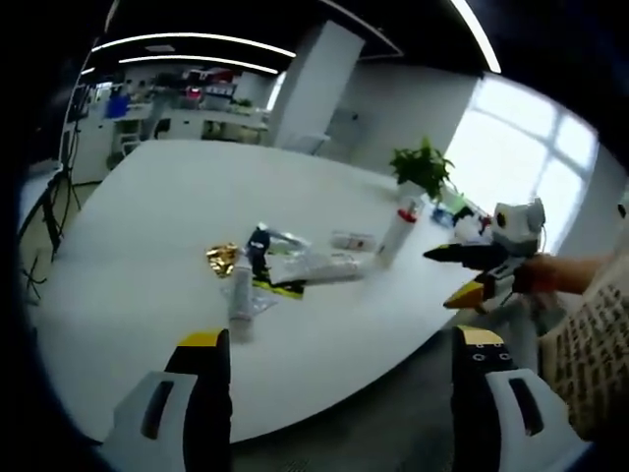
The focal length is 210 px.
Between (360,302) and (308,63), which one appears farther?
(308,63)

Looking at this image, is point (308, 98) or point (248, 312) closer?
point (248, 312)

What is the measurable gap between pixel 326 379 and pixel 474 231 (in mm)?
821

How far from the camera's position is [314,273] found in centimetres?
33.5

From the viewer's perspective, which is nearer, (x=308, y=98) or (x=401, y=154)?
(x=401, y=154)

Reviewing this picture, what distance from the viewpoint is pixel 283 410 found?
15.8 cm

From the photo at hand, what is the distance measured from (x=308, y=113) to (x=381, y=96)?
1.190 m

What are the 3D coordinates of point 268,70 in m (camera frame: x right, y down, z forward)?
(-1.935, -5.028, 4.328)

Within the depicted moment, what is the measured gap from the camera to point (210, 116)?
1.826 metres

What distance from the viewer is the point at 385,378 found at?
0.755ft

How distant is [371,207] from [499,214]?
57.7cm

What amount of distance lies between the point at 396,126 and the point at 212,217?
2.864 m

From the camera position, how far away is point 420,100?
2.177 m

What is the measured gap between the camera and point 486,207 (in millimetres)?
1822

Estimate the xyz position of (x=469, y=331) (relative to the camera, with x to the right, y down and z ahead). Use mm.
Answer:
(76, 51, 92)

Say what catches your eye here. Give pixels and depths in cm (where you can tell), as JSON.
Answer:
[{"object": "small dark blue bottle", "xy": [258, 246], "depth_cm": 35.6}, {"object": "crumpled gold foil sachet", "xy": [222, 259], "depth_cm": 29.8}, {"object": "wide white oval tabletop", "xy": [147, 246]}, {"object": "green potted plant", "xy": [423, 169], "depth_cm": 96.8}, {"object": "small white tube", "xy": [352, 240], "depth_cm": 46.0}]

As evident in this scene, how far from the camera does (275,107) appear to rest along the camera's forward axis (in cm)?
242.6

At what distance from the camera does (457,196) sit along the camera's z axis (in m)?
1.540
